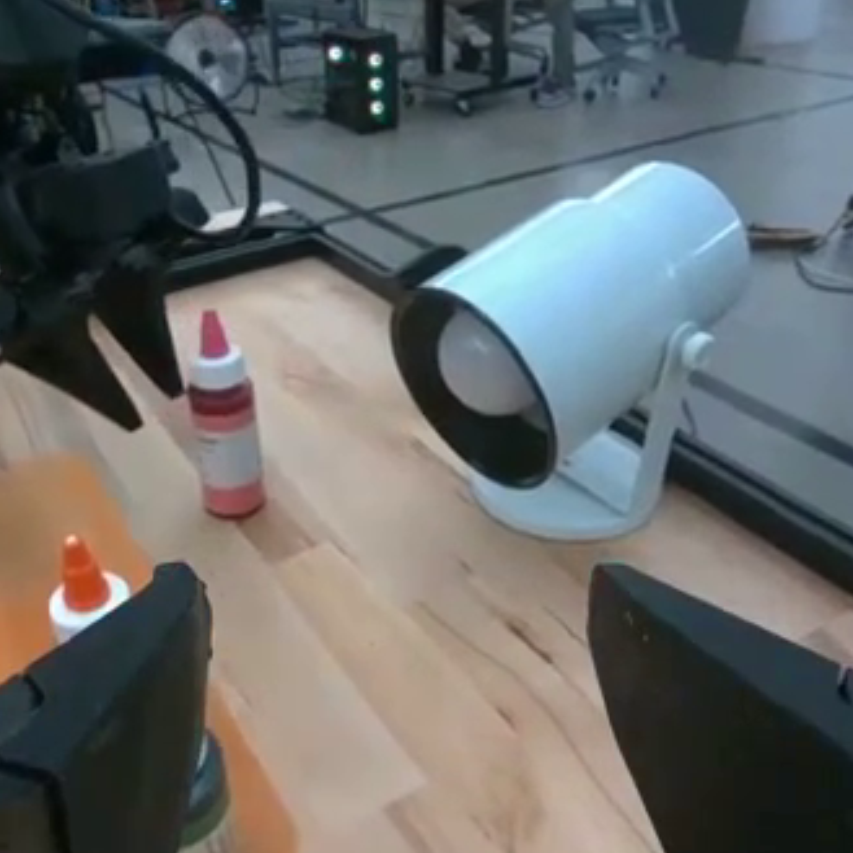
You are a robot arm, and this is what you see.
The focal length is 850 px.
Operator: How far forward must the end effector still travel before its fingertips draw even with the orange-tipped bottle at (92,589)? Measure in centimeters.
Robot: 11.5
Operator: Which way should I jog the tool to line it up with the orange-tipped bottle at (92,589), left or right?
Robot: left
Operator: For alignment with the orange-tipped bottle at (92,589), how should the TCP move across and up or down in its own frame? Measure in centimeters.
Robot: 7.6 to the left and 6.5 down
